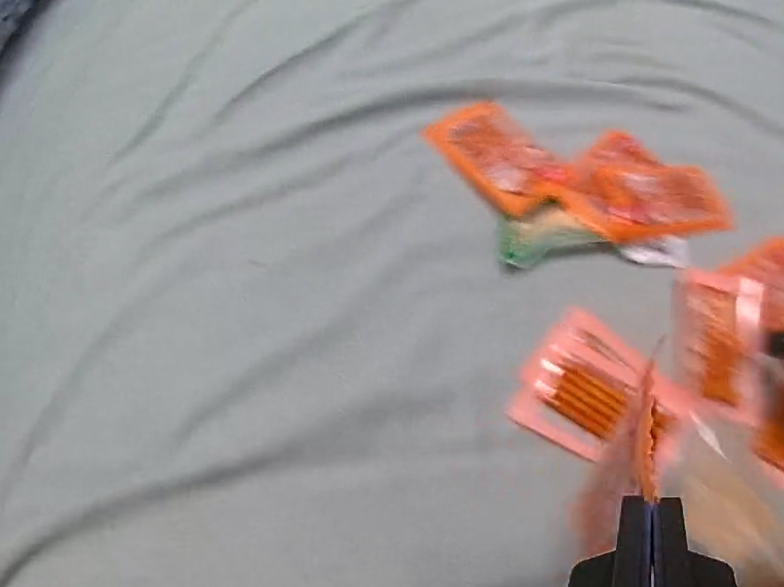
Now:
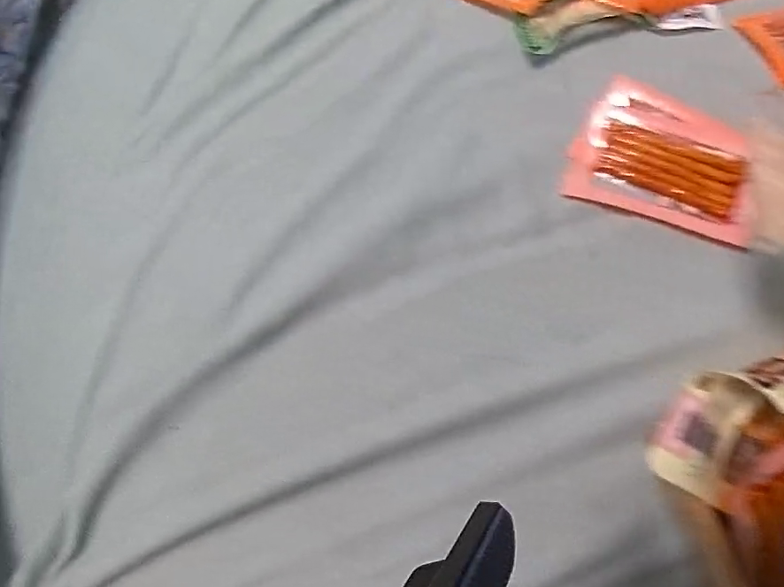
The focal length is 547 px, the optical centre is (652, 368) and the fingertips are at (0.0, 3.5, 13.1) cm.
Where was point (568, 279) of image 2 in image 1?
[501, 498]
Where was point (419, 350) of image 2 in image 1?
[361, 533]
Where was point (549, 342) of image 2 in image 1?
[476, 554]
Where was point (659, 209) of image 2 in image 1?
[589, 448]
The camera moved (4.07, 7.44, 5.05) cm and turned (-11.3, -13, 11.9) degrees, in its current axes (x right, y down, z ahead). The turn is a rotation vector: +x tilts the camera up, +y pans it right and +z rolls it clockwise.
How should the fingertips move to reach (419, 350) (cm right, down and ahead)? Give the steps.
In image 1: (361, 533)
Lens distortion: too large to triangulate
Estimated depth ≈ 27.6 cm
Right of the camera ≈ -12.5 cm
Down from the camera ≈ -1.0 cm
From the fingertips = (right, down, depth) − fingertips = (-12.5, -1.0, 27.6) − (0.0, 3.5, 13.1) = (-12.5, -4.5, 14.5) cm
Would closing now pinch that exact spot? no
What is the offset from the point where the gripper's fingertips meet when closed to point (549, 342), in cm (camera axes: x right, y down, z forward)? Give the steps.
In image 1: (476, 554)
Lens distortion: too large to triangulate
Estimated depth ≈ 28.6 cm
Right of the camera = (x − centre x) × depth ÷ focal length = (549 − 652) × 28.6 ÷ 547 = -5.4 cm
Down from the camera = (y − centre y) × depth ÷ focal length = (342 − 368) × 28.6 ÷ 547 = -1.4 cm
From the fingertips = (right, down, depth) − fingertips = (-5.4, -1.4, 28.6) − (0.0, 3.5, 13.1) = (-5.4, -4.9, 15.5) cm
Would closing now pinch that exact spot? no
